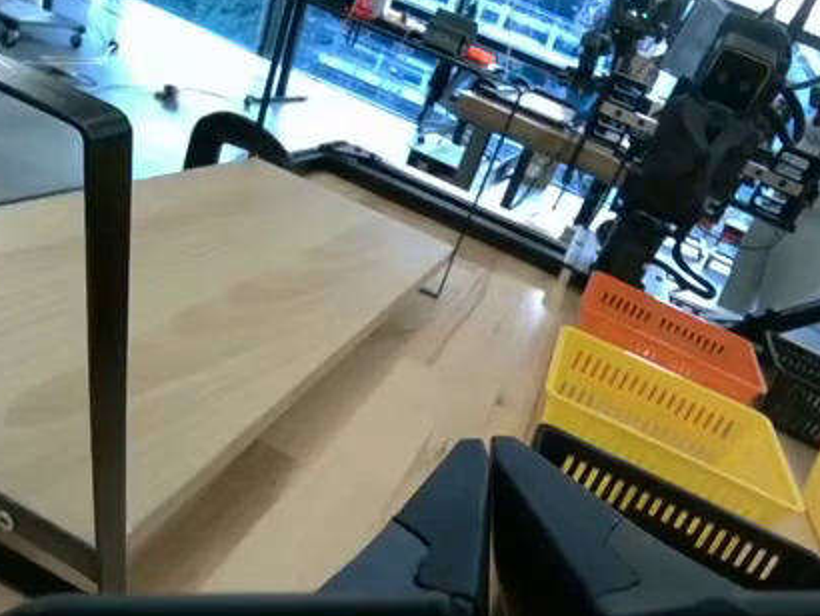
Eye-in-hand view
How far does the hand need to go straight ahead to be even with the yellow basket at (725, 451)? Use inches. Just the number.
11.8
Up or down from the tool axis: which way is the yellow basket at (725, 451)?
down
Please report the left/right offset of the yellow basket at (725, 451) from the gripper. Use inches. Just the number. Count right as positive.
+7.7
